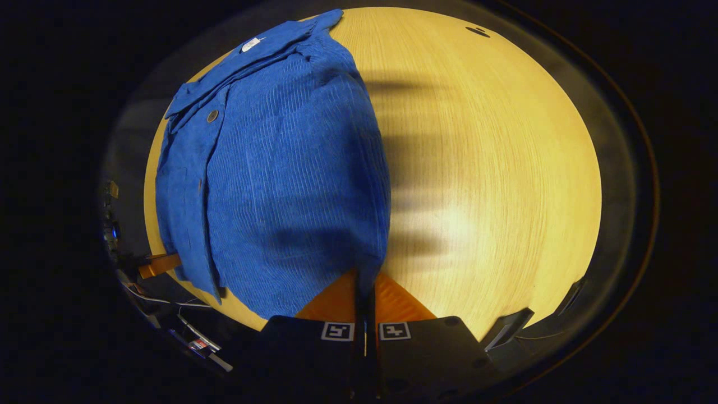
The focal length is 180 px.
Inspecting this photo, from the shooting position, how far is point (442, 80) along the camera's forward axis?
0.123m

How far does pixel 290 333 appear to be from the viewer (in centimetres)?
5.5

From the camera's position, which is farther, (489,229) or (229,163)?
(229,163)

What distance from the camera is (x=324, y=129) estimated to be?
13.4cm

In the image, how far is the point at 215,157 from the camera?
0.499 feet

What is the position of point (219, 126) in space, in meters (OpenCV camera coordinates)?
(-0.185, -0.117, 0.155)

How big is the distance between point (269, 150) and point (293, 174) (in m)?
0.041

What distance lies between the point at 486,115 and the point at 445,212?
11.2 cm

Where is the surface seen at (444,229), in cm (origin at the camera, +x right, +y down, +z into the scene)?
(6.6, 2.0, 13.1)

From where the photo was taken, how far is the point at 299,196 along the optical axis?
13.9 cm

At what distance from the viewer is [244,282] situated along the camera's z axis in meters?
0.153

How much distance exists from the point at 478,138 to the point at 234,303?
382 millimetres

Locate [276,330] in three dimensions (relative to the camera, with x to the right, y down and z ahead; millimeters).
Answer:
(-38, 62, 55)

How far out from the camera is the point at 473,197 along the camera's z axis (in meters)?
0.125

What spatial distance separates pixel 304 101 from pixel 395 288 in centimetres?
19.5

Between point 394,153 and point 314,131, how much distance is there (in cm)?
7.0

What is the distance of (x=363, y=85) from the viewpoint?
0.132m

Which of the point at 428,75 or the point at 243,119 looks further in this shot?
the point at 243,119

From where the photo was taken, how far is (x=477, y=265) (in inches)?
4.95

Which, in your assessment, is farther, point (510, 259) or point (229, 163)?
point (229, 163)

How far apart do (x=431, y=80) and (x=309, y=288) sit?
248 millimetres
